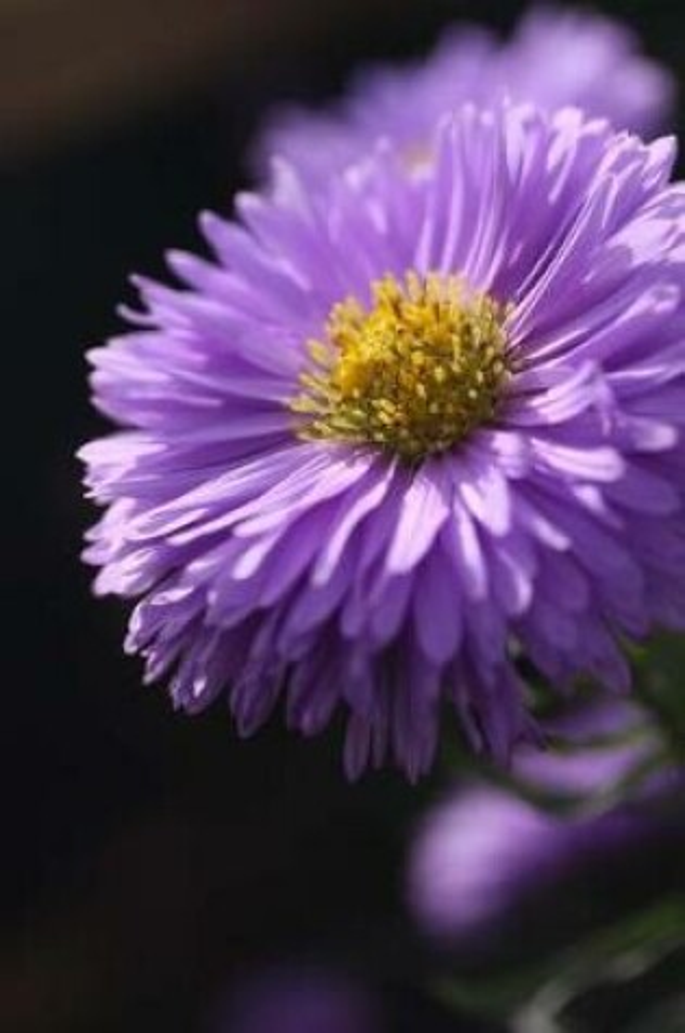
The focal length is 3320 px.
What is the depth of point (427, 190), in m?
0.180
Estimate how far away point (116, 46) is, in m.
0.318
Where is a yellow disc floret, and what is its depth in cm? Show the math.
Position in the image: (405, 368)
Edges: (301, 416), (503, 322)
Size in pixels = √((503 − 301)² + (416 − 322)²) = 223 px
Real size ≈ 1.2 cm
Depth = focal length × real size / size in pixels = 3320 × 1.2 / 223 = 17.9 cm
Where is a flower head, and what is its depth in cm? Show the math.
Position in the image: (483, 81)
Edges: (262, 138), (649, 59)
Size in pixels = √((649 − 262)² + (138 − 59)²) = 395 px
Real size ≈ 3.2 cm
Depth = focal length × real size / size in pixels = 3320 × 3.2 / 395 = 26.9 cm
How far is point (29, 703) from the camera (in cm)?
30.9
